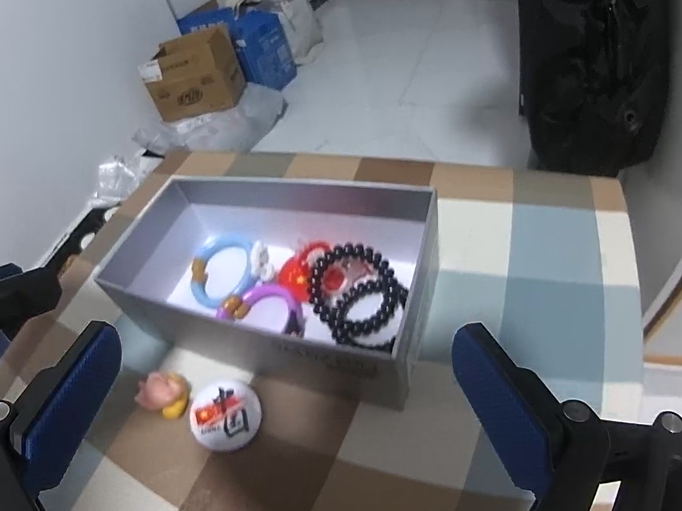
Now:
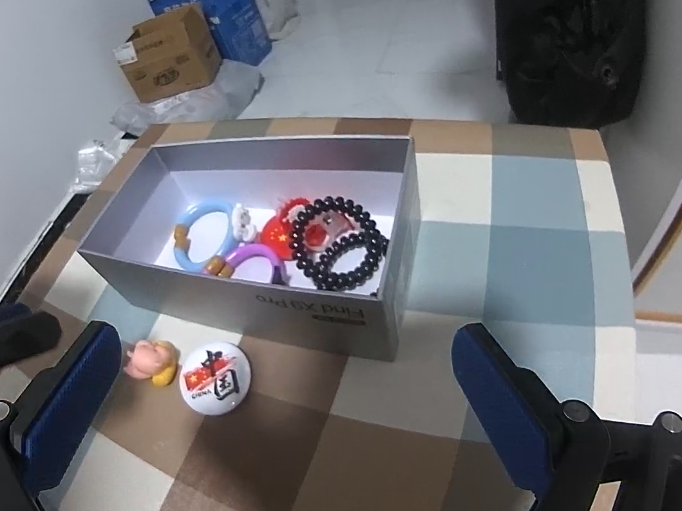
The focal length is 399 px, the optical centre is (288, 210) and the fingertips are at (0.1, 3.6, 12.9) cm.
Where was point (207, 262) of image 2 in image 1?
[224, 300]
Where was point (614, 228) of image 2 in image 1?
[629, 282]
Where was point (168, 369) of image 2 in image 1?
[179, 403]
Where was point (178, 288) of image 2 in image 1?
[193, 324]
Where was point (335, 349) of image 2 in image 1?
[346, 395]
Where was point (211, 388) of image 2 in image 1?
[221, 425]
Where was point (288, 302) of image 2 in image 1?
[303, 351]
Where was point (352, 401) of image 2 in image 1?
[360, 447]
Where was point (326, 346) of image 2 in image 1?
[337, 391]
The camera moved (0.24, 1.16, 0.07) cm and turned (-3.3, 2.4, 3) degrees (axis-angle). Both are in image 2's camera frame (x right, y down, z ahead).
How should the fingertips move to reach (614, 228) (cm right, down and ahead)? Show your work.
Match in image 1: (629, 282)
Lens distortion: too large to triangulate
Estimated depth ≈ 17.9 cm
Right of the camera ≈ 19.5 cm
Down from the camera ≈ 1.0 cm
Offset = (right, down, depth) − fingertips = (19.5, 1.0, 17.9) − (0.1, 3.6, 12.9) = (19.4, -2.6, 5.0) cm
Between the fingers? no
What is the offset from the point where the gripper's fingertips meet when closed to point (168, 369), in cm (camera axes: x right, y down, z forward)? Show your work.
Match in image 1: (179, 403)
Lens distortion: too large to triangulate
Estimated depth ≈ 20.6 cm
Right of the camera ≈ -6.8 cm
Down from the camera ≈ 9.0 cm
Offset = (right, down, depth) − fingertips = (-6.8, 9.0, 20.6) − (0.1, 3.6, 12.9) = (-6.9, 5.4, 7.7) cm
Between the fingers? no
